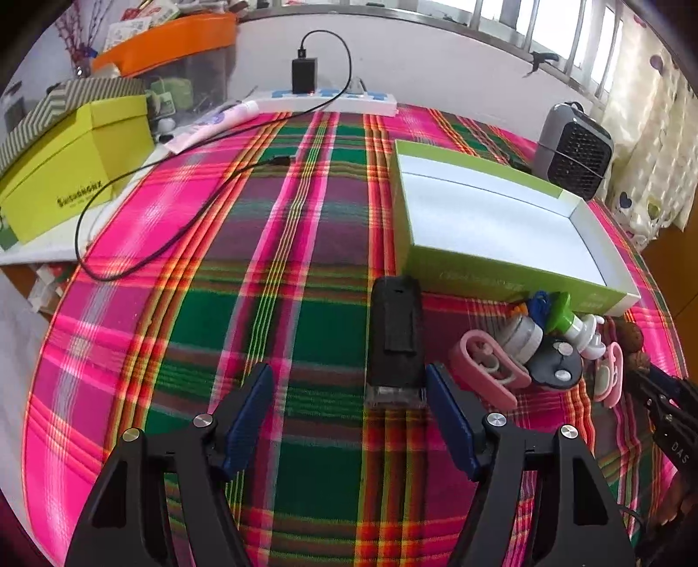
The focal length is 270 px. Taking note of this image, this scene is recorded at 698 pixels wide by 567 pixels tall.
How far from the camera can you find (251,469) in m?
0.097

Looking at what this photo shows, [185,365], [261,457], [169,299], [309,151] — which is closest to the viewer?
[261,457]

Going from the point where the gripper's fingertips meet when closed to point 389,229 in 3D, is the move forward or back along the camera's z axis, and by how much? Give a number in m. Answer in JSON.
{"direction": "forward", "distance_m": 0.057}

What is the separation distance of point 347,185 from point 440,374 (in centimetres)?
17.6

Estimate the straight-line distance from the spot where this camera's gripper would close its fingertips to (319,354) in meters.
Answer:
0.016

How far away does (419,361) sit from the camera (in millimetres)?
114

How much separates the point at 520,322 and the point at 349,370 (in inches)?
3.68

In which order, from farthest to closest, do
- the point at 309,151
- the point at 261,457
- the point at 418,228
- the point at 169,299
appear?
the point at 309,151 > the point at 418,228 > the point at 169,299 > the point at 261,457

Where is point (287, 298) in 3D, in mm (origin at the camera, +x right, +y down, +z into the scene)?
(-35, 1, 149)

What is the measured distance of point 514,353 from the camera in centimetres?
12.0

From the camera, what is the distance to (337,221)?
0.189 m

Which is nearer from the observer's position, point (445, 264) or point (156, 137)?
point (445, 264)

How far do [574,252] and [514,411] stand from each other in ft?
0.650

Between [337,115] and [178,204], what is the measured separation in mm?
271

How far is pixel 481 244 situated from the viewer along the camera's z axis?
7.37 inches

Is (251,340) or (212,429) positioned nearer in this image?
(212,429)

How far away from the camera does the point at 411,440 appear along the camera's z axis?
0.359ft

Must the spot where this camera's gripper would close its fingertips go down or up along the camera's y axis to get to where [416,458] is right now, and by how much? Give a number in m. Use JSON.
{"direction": "down", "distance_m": 0.040}

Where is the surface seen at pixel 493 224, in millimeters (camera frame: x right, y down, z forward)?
(125, -62, 204)

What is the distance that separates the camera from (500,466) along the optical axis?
0.174 ft

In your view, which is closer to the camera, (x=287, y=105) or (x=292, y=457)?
(x=292, y=457)

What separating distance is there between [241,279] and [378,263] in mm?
86

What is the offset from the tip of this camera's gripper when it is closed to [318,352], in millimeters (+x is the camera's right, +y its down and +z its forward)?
(-15, -7, 2)

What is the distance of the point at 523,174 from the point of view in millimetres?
211

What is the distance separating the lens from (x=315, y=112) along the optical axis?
34.4 cm

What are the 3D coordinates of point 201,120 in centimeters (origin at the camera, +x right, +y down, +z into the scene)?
(-26.1, -31.2, 34.8)

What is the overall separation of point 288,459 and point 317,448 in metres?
0.015
